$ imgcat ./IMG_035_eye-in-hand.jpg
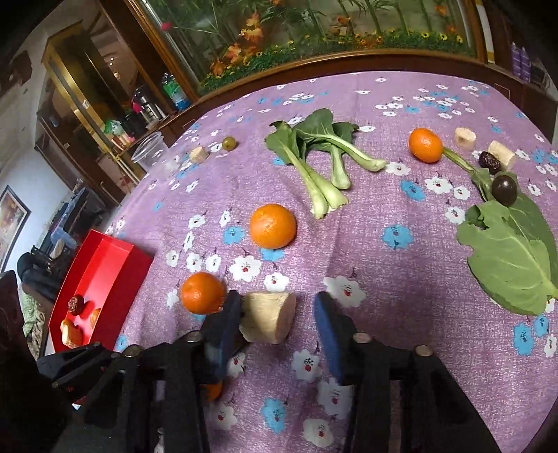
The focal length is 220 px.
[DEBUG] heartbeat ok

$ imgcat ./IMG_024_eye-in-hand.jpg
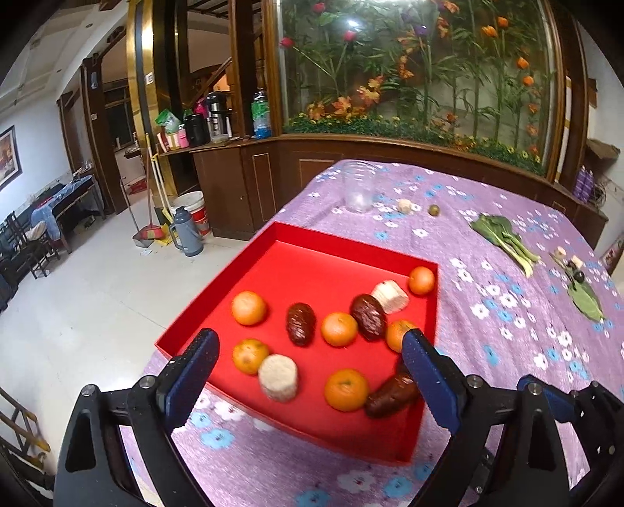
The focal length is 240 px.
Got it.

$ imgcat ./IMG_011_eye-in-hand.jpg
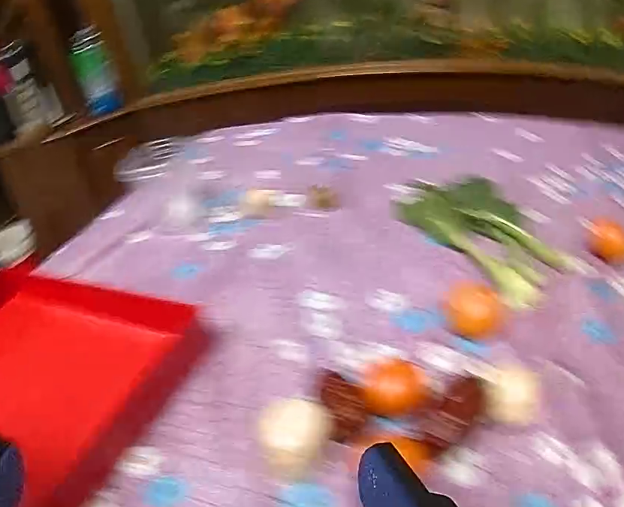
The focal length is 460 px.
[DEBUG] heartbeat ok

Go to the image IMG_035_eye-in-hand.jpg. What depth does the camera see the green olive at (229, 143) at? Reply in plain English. In camera coordinates, the green olive at (229, 143) has a depth of 311 mm.
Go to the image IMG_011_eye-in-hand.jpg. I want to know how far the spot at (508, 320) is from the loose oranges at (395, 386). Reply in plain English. Straight-line distance, the spot at (508, 320) to the loose oranges at (395, 386): 112 mm.
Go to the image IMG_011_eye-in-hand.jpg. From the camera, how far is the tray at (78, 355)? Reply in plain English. The depth at the tray at (78, 355) is 302 mm.
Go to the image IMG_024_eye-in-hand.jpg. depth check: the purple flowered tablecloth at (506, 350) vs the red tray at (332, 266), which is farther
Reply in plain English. In terms of distance to the camera, between the purple flowered tablecloth at (506, 350) and the red tray at (332, 266) the larger belongs to the red tray.
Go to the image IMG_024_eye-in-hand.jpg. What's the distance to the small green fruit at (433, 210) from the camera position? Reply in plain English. From the lens, the small green fruit at (433, 210) is about 427 mm away.
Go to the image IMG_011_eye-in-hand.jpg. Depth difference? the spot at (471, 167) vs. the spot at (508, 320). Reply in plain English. Along the optical axis, the spot at (471, 167) is offset behind the spot at (508, 320) by 227 mm.
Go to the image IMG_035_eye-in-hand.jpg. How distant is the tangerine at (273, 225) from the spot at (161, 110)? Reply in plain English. The segment joining the spot at (161, 110) and the tangerine at (273, 225) has a length of 1785 mm.
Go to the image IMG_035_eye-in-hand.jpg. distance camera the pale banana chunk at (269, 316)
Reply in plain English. The camera's distance to the pale banana chunk at (269, 316) comes out to 113 mm.
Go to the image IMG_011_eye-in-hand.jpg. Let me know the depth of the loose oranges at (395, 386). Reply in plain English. The distance from the camera to the loose oranges at (395, 386) is 234 mm.
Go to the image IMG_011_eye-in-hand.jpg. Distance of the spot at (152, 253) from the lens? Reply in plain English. In camera coordinates, the spot at (152, 253) has a depth of 438 mm.
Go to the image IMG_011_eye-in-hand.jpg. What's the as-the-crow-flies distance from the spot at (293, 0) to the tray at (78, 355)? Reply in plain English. From the spot at (293, 0) to the tray at (78, 355) it is 1262 mm.
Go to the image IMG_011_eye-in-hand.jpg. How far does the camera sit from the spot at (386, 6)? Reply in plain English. The spot at (386, 6) lies at roughly 1220 mm from the camera.
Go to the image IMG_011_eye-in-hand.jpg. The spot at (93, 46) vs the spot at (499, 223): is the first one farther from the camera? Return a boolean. true
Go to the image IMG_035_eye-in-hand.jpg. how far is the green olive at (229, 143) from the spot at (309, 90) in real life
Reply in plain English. Straight-line distance, the spot at (309, 90) to the green olive at (229, 143): 230 mm.
